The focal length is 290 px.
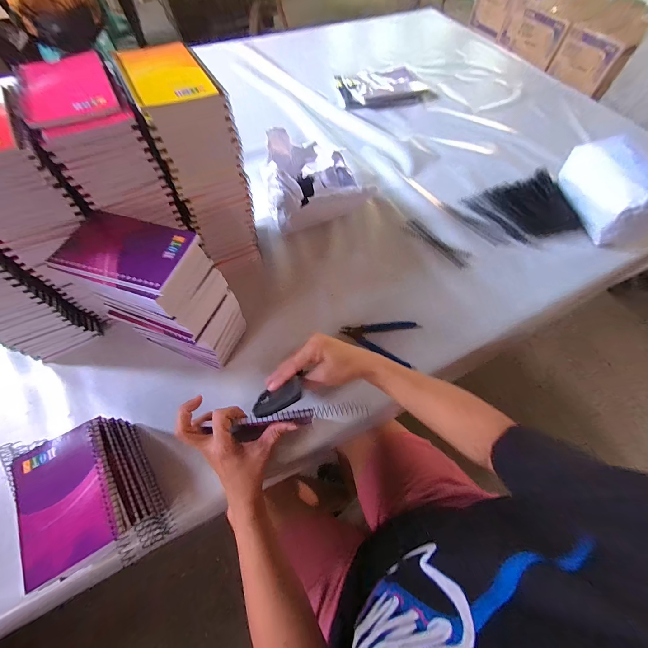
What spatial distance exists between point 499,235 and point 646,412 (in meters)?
1.407

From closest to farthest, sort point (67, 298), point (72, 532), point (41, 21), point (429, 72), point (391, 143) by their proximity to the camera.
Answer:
point (72, 532) < point (67, 298) < point (391, 143) < point (429, 72) < point (41, 21)

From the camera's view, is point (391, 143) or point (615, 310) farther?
point (615, 310)

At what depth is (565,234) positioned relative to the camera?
1.992 feet

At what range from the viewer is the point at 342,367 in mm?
360

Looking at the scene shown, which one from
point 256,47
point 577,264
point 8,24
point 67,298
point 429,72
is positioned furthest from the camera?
point 8,24

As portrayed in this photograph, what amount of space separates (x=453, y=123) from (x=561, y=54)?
47.26 inches

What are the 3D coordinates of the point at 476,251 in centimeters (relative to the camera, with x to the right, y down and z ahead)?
(29.9, -14.3, 57.7)

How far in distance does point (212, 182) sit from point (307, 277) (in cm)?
21.6

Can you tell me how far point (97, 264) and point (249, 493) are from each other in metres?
0.298

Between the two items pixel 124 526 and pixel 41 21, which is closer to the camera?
pixel 124 526

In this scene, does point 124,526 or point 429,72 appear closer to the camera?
point 124,526

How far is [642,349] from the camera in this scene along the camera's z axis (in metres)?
1.355

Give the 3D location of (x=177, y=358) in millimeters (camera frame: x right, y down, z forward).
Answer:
(-227, 54, 457)

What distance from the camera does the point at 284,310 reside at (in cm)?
50.9

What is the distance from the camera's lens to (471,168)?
2.279 ft

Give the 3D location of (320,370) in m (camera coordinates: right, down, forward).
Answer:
(-0.004, 0.057, 0.360)

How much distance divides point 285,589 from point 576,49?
215.7 cm

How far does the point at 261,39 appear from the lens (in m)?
0.971

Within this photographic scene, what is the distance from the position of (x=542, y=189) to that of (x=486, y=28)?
1889 mm

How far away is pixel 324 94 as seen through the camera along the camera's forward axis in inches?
32.87

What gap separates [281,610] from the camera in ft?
0.982

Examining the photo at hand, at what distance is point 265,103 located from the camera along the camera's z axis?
31.61 inches
